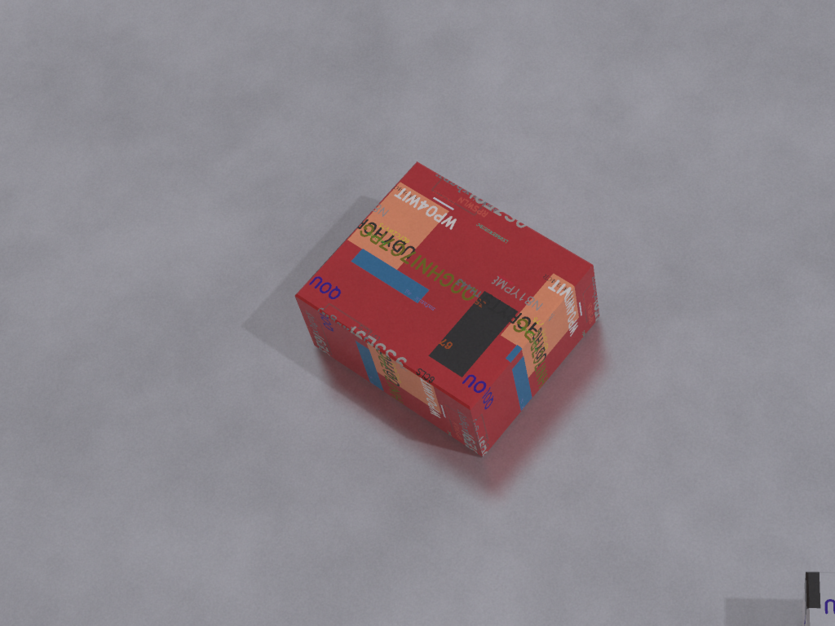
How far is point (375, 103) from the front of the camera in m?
0.74

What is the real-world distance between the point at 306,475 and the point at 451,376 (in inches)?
2.80

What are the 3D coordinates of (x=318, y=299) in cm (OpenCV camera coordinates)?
(-3.5, -0.5, 65.0)

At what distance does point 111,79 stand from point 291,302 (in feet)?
0.47

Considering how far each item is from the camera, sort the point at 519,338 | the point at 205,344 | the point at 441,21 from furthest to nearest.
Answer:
1. the point at 441,21
2. the point at 205,344
3. the point at 519,338

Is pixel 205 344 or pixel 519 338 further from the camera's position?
pixel 205 344

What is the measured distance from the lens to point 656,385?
65.5cm

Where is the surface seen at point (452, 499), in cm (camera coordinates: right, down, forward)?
(1.2, 6.6, 64.4)

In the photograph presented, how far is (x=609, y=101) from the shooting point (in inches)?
28.44

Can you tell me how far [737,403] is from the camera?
2.121 feet

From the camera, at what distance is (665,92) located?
720mm

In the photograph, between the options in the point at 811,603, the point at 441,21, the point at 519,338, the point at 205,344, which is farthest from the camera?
the point at 441,21

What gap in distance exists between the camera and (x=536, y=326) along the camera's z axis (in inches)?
24.83

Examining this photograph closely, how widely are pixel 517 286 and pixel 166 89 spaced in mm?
202

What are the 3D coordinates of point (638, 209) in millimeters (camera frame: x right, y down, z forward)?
(84, -39, 694)

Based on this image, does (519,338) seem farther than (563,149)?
No

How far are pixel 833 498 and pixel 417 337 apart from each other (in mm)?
153

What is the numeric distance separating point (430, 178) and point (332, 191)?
64 millimetres

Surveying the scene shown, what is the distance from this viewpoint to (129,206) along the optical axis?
73.1 cm

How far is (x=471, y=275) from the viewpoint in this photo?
2.117 feet

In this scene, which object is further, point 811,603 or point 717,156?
point 717,156

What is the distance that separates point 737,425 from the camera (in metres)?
0.64

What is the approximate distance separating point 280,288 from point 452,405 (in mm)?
106
